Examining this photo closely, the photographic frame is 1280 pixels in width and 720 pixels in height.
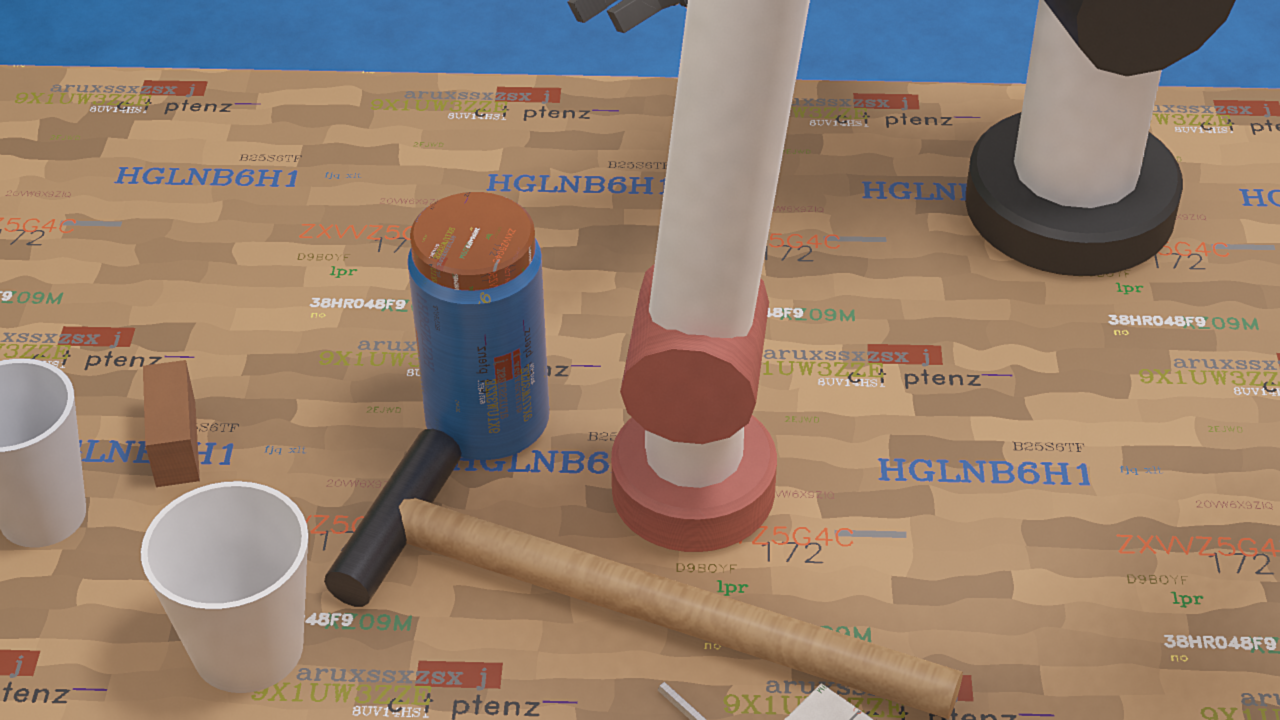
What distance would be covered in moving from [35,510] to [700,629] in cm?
35.8

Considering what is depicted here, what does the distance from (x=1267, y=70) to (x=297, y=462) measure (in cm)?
196.5

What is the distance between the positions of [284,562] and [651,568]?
19.5 centimetres

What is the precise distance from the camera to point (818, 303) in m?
1.279

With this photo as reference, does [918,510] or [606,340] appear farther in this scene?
[606,340]

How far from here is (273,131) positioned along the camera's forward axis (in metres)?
1.398

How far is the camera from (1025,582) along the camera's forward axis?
1.126 metres

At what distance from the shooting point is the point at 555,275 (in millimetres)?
1298

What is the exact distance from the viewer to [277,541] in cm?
107.9

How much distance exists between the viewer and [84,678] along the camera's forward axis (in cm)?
108.5

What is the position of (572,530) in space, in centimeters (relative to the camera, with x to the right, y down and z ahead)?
(-3.7, 9.3, 115.3)

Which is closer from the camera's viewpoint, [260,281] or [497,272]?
[497,272]

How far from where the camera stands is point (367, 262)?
1307mm

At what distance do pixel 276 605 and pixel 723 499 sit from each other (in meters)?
0.244

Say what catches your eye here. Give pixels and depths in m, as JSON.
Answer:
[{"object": "hammer", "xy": [612, 586], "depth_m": 1.096}]

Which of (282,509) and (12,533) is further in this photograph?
(12,533)

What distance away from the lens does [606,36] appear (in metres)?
2.867

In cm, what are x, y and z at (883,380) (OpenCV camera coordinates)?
(14.2, 1.2, 123.3)
